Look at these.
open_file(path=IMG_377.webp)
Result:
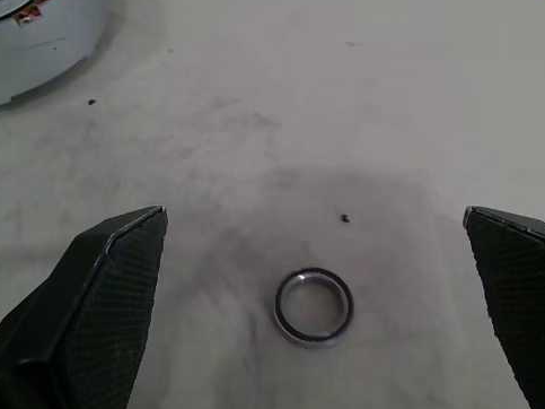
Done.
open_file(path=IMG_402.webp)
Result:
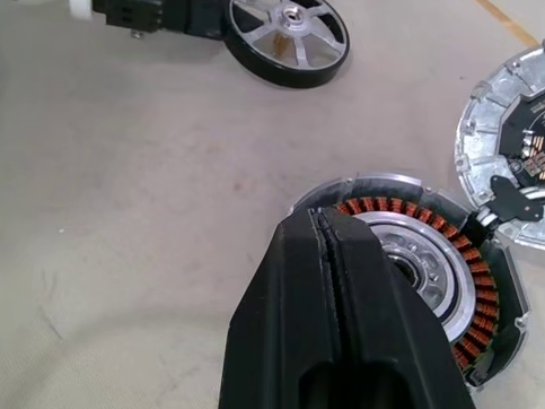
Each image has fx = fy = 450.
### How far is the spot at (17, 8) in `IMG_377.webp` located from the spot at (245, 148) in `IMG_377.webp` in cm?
9.1 cm

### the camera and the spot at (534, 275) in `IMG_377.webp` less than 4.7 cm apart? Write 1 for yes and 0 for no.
0

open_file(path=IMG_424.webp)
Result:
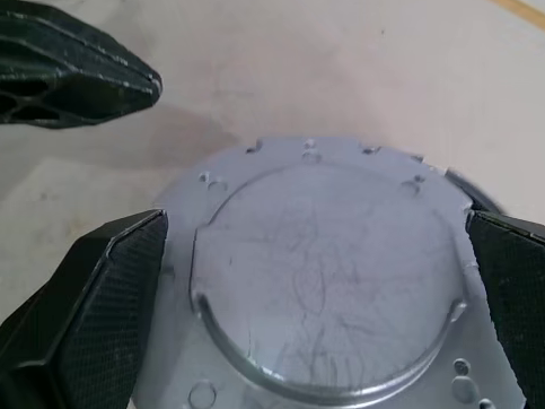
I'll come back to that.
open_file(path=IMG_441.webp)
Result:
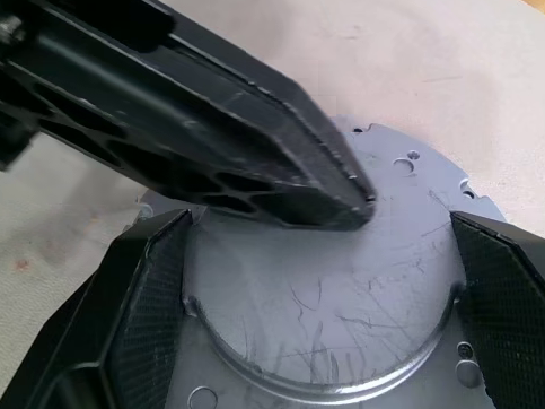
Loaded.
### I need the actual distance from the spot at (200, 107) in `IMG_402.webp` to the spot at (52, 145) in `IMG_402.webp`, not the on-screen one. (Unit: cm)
8.0 cm

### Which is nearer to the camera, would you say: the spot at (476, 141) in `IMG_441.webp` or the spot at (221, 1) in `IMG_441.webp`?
The spot at (476, 141) in `IMG_441.webp`

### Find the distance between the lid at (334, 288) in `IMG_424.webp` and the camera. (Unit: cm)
9.1 cm

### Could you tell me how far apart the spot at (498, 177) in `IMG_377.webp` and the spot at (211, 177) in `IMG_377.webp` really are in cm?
8.7 cm

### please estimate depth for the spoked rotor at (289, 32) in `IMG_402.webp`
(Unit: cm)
27.6 cm

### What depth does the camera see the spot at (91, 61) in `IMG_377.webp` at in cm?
16.3 cm

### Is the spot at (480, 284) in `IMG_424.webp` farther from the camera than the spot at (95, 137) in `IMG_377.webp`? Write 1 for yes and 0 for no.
0

